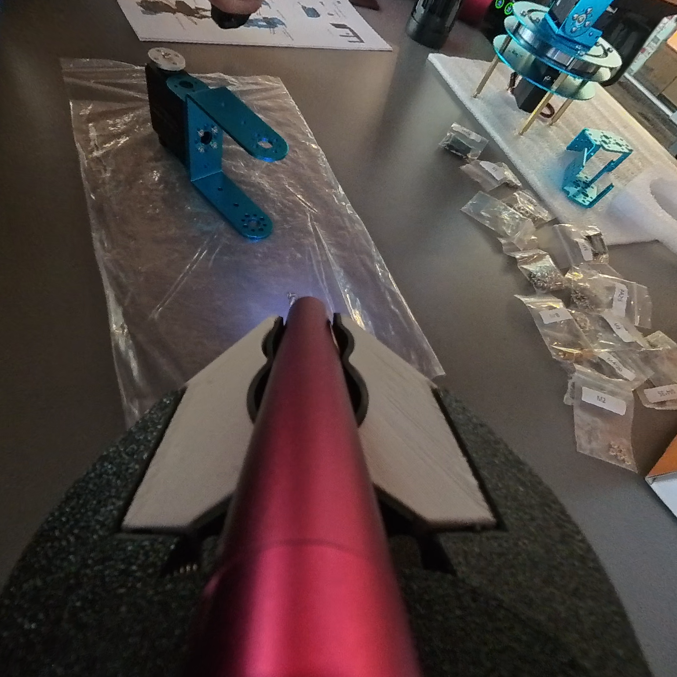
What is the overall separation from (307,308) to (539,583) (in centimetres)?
10.5

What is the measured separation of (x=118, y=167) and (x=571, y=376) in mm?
329

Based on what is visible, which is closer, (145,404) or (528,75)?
(145,404)

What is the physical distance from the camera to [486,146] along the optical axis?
15.34 inches

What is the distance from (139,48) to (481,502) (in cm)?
41.0

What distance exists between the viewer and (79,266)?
183mm

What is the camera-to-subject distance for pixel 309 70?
1.192 ft

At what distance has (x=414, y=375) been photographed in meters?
0.101

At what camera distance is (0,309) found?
159 mm

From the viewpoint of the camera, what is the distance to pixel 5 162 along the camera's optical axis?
0.202m

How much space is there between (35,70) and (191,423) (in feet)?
1.077

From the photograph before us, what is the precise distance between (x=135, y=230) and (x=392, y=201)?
0.191 metres

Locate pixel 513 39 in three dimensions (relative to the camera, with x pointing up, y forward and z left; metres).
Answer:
(0.303, 0.392, -0.175)

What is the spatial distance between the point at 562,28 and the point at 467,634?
497 millimetres

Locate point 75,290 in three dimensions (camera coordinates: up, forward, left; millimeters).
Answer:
(25, 175, 137)

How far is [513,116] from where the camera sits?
435mm

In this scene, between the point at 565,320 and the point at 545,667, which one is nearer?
the point at 545,667

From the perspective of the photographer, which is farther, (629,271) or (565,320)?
(629,271)

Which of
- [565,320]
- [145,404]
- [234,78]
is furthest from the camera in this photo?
[234,78]

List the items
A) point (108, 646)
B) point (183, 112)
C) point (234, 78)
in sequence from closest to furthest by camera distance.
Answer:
point (108, 646), point (183, 112), point (234, 78)

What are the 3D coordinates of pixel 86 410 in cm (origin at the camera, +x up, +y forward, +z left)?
(-3.2, 14.9, 11.3)

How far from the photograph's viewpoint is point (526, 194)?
1.172 feet

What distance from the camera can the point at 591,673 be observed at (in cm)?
4.6
